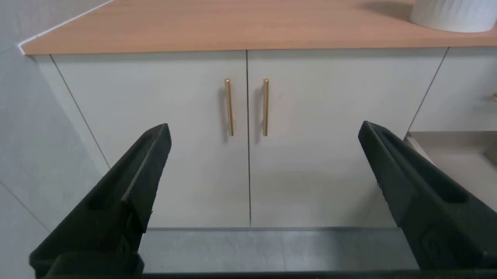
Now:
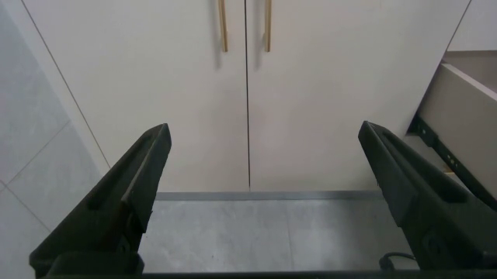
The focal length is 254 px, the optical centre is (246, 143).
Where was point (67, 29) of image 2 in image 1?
[106, 117]
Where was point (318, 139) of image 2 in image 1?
[307, 190]
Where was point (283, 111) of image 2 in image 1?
[278, 171]
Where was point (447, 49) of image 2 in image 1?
[410, 131]
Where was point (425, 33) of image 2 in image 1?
[391, 120]
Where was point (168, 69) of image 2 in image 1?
[184, 143]
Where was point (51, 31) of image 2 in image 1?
[93, 118]
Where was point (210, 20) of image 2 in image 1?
[220, 112]
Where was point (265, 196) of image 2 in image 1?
[264, 227]
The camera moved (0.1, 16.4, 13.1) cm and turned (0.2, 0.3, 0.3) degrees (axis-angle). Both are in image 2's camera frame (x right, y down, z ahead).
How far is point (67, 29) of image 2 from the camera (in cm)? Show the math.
Match in image 1: (106, 117)
Lens distortion: small
With the camera's turn undone = (106, 117) rotated by (-0.2, -0.3, -0.3) degrees = (104, 119)
Disparity in y = 119 - 29 = 90 px
Pixels from centre = 119 - 143 = -24 px
Depth = (focal length * move down - pixels from centre * move ahead) / disparity = (254 * 16.4 - (-24) * 13.1) / 90 = (4165.6 - (-314.4)) / 90 = 4480 / 90 = 49.8 cm
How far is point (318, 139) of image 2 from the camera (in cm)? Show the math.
Match in image 1: (307, 190)
Lens distortion: small
With the camera's turn undone = (307, 190) rotated by (-0.2, -0.3, -0.3) degrees = (306, 191)
Disparity in y = 191 - 139 = 52 px
Pixels from centre = 191 - 143 = 48 px
Depth = (focal length * move down - pixels from centre * move ahead) / disparity = (254 * 16.4 - 48 * 13.1) / 52 = (4165.6 - 628.8) / 52 = 3536.8 / 52 = 68.0 cm
